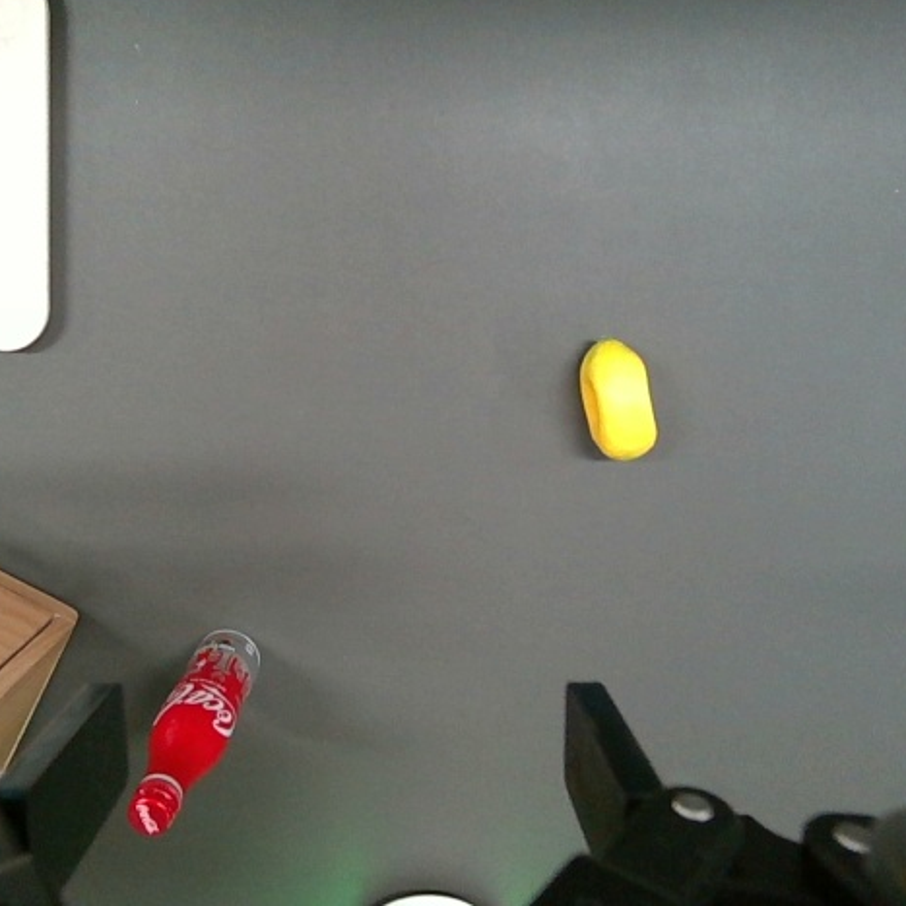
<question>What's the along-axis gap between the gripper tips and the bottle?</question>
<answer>31.9 centimetres</answer>
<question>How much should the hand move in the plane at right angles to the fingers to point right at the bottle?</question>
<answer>Left 11.7 centimetres, down 17.6 centimetres</answer>
